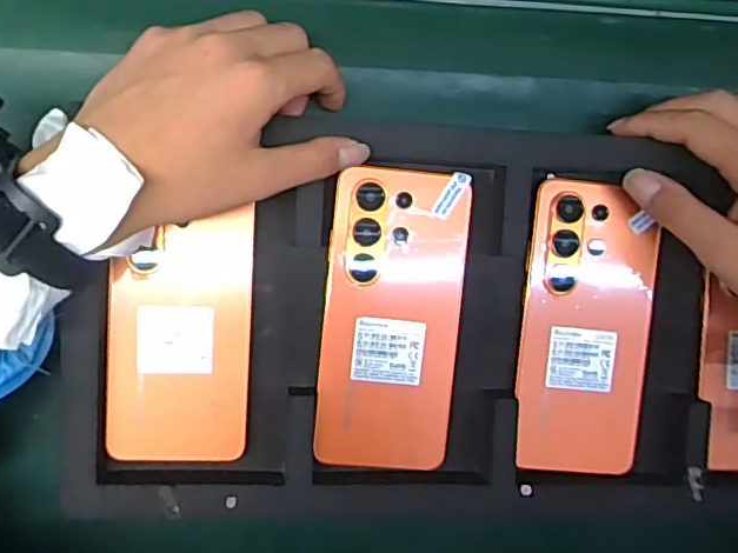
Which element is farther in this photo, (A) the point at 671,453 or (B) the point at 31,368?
(A) the point at 671,453

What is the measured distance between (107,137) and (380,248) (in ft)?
0.514

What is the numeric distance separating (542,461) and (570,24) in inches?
10.18

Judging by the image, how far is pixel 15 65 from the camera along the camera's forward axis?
360mm

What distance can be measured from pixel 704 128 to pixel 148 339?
316 mm

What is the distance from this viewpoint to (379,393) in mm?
382

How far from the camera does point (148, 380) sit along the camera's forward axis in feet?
1.189

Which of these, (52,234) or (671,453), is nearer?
(52,234)

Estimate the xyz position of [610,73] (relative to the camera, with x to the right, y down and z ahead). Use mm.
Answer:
(147, -124, 414)

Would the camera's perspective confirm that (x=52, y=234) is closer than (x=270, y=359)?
Yes

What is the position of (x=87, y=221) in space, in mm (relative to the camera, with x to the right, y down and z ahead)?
(-125, -24, 290)

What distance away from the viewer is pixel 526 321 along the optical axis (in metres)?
0.394

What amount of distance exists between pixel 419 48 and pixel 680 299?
8.48 inches

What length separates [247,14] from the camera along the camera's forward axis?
0.344 metres

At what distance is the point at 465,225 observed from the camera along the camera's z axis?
1.254ft

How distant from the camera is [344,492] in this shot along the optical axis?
1.270ft

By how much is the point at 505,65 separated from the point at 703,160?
0.404 ft

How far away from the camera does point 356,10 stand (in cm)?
38.1

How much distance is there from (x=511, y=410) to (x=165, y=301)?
203mm

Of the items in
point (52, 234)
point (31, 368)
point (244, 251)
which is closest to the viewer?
point (52, 234)

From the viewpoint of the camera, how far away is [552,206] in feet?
1.273

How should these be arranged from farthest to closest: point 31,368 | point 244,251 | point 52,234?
point 244,251 > point 31,368 > point 52,234

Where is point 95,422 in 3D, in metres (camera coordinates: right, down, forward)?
(-0.146, 0.079, 0.349)
